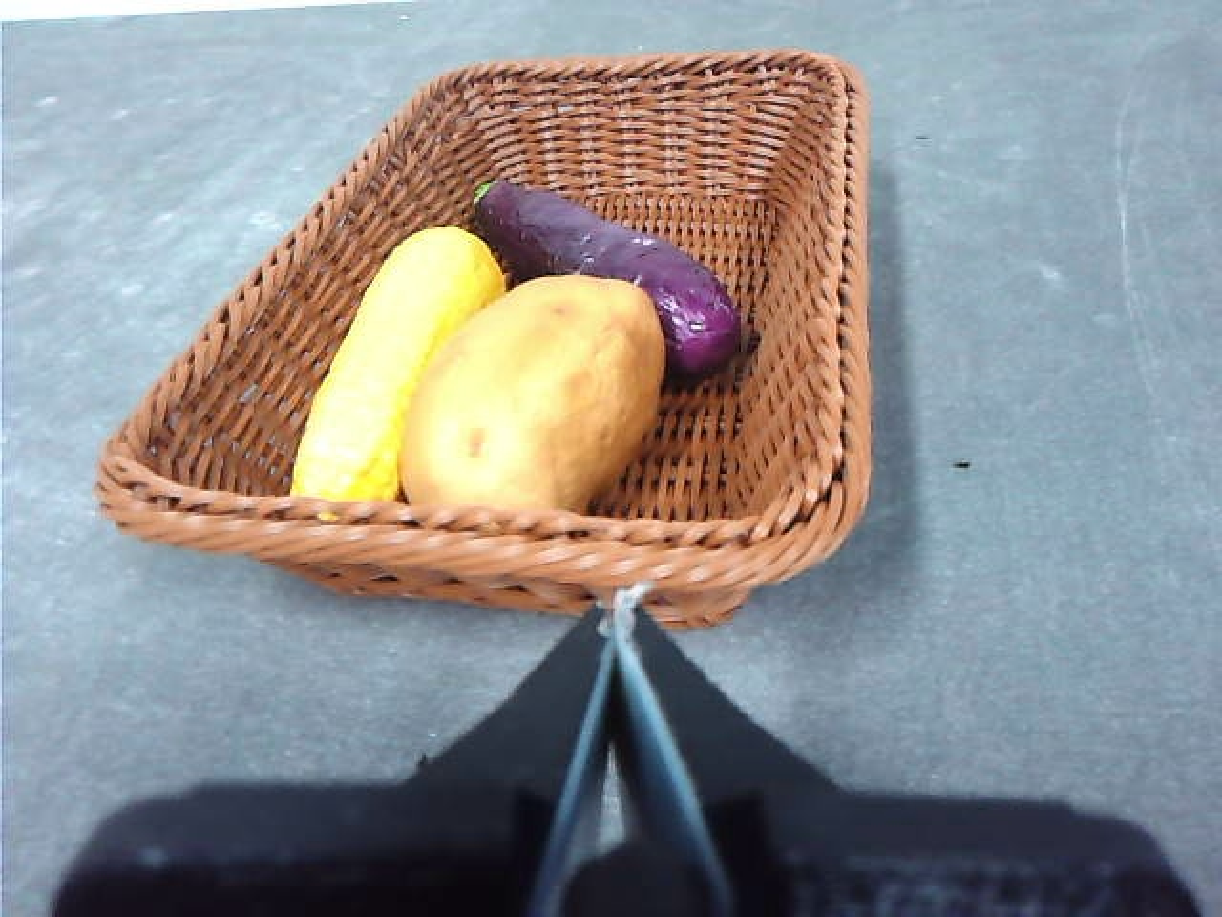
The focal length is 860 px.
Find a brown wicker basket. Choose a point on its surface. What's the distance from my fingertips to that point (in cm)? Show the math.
Where the fingertips would meet: pixel (625, 622), depth ≈ 13.4 cm
Brown wicker basket: pixel (764, 213), depth ≈ 38.2 cm
Ahead = object depth - fingertip depth = 38.2 - 13.4 = 24.8 cm
Right of the fingertips ≈ 6.2 cm
Down from the fingertips ≈ -13.4 cm
Straight-line distance = √(ahead² + right² + down²) = √(24.8² + 6.2² + (-13.4)²) = 28.9 cm
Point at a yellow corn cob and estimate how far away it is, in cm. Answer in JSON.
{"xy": [392, 352], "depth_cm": 26.0}
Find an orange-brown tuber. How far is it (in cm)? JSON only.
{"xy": [537, 392], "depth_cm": 22.1}
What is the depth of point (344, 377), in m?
0.255
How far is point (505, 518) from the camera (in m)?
0.187
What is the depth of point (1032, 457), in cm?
27.7
